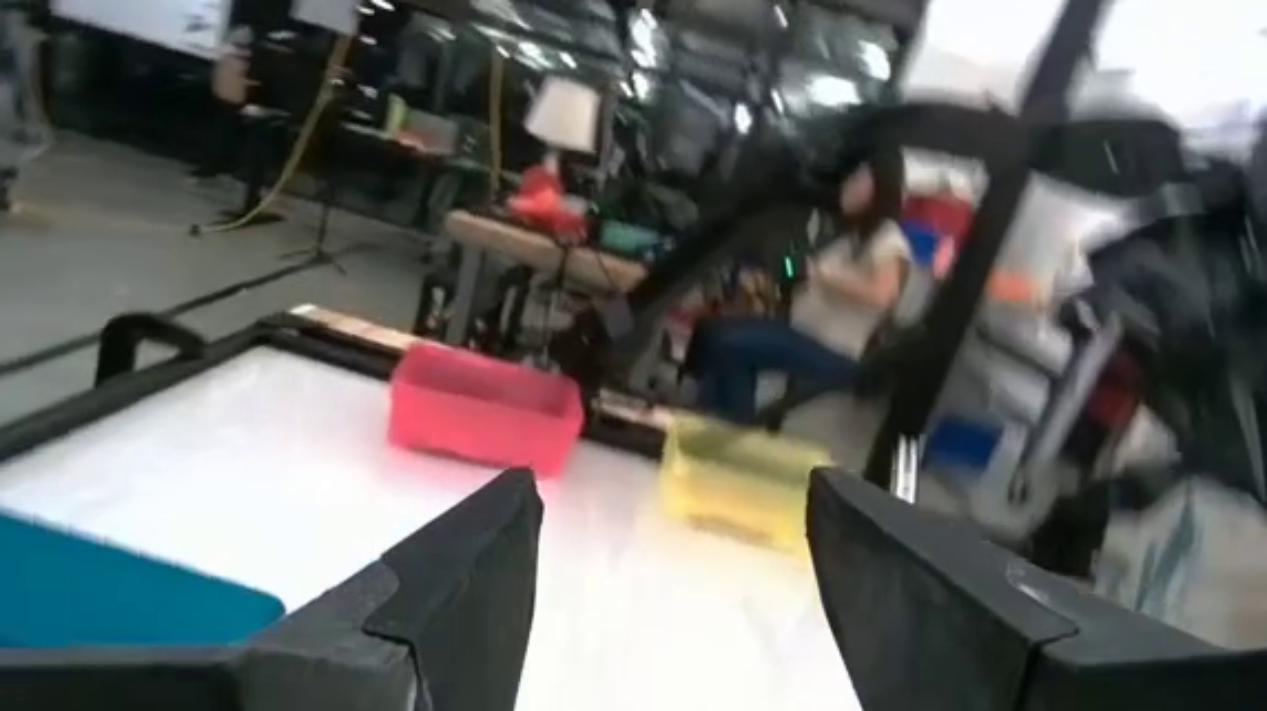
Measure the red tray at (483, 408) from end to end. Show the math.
True size ≈ 19.4 cm
Opposite edges: (389, 388), (580, 431)
Size in pixels = √((580 − 389)² + (431 − 388)²) = 196 px
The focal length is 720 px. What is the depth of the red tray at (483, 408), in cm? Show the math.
Distance = focal length × true size ÷ size in pixels = 720 × 19.4 ÷ 196 = 71.3 cm
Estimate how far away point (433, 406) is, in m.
0.704
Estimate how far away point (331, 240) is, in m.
3.881
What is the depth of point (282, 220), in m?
3.963
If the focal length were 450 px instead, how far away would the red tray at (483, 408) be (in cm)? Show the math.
Distance = focal length × true size ÷ size in pixels = 450 × 19.4 ÷ 196 = 44.5 cm
